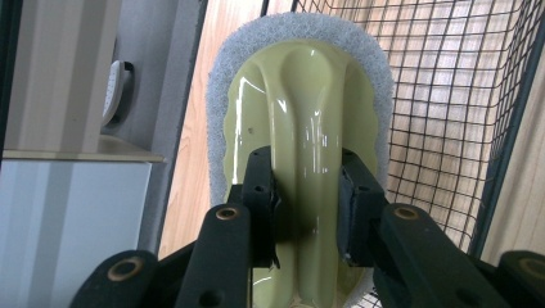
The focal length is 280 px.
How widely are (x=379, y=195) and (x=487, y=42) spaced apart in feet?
0.65

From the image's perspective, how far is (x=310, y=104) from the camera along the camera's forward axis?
85mm

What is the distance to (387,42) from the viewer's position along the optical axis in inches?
9.43

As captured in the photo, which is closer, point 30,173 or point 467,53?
point 467,53

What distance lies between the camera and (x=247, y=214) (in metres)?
0.07

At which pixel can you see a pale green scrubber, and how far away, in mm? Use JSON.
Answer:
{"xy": [302, 128], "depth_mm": 86}

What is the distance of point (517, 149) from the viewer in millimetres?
188

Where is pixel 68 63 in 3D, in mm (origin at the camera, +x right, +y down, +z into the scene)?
(-801, -357, 1086)

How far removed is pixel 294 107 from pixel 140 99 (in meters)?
1.81

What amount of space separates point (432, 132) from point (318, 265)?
0.18 metres

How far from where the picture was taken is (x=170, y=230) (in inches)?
16.38

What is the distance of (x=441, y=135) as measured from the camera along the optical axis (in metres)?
0.21

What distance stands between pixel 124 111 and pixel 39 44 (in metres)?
0.79

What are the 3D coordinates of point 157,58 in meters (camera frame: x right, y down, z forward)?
(-0.660, -0.550, 1.591)

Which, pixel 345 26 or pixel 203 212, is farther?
pixel 203 212

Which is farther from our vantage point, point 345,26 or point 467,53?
point 467,53

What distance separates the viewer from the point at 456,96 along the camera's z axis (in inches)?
8.20

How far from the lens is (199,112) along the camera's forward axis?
38.7cm
